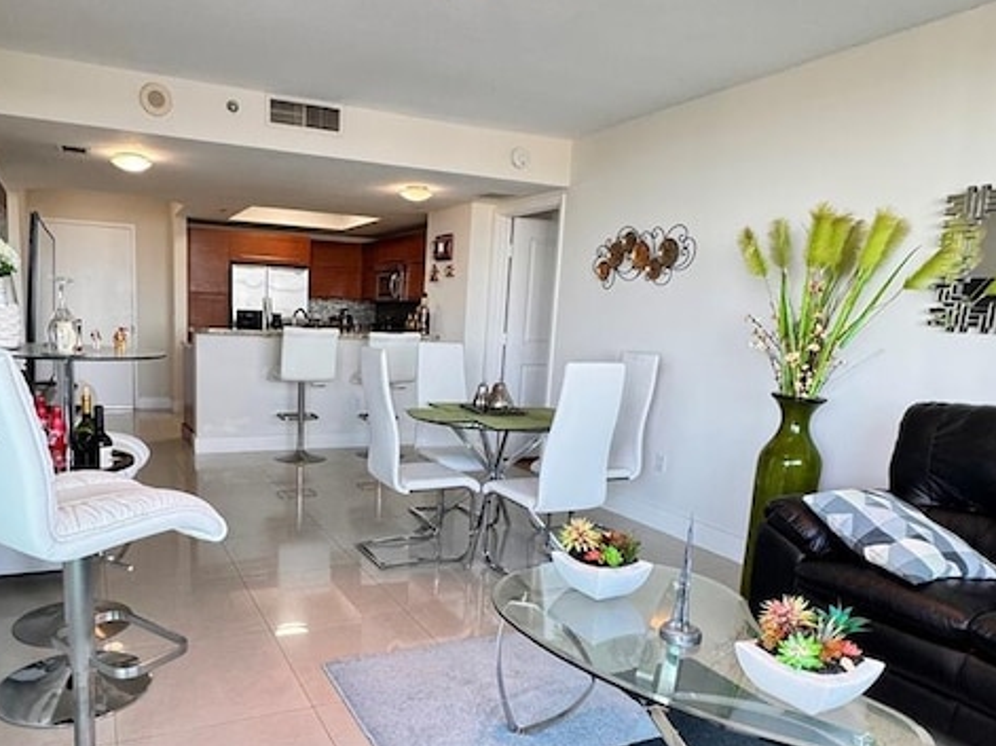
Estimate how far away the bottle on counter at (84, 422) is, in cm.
282.4
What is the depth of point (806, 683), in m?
1.52
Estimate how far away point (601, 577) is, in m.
2.12
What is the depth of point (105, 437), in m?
2.90
